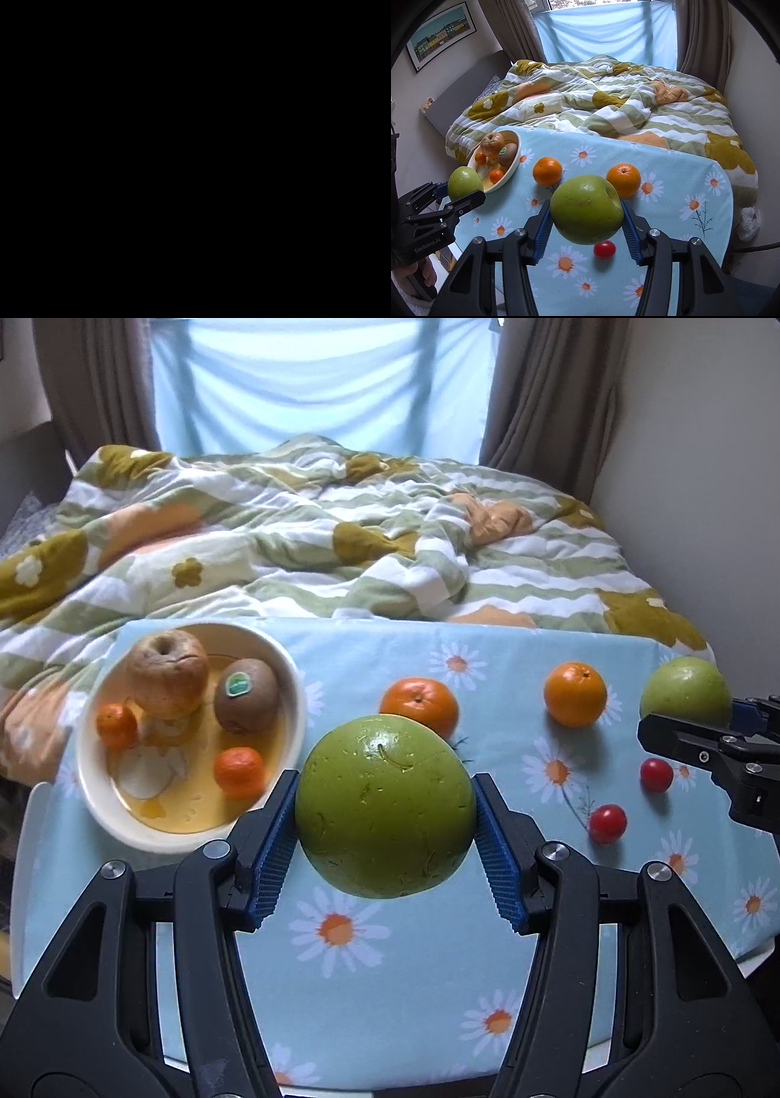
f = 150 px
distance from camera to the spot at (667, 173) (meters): 0.255
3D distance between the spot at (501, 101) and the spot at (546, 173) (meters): 0.853
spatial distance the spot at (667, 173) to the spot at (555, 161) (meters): 0.214
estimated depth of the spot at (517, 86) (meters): 0.802
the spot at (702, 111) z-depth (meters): 0.541
